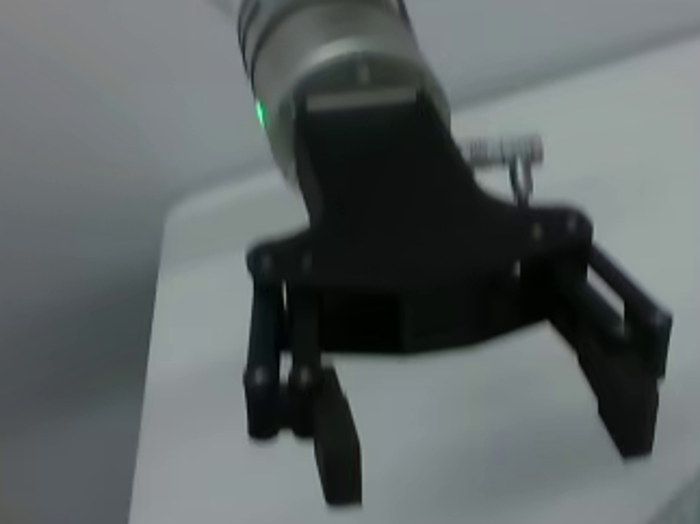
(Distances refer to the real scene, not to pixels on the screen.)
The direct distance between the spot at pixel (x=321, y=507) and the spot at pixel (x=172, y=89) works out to 40.5 centimeters.
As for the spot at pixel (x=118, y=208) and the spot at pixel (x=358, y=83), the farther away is the spot at pixel (x=118, y=208).
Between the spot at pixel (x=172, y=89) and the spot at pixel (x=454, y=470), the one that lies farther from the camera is the spot at pixel (x=172, y=89).
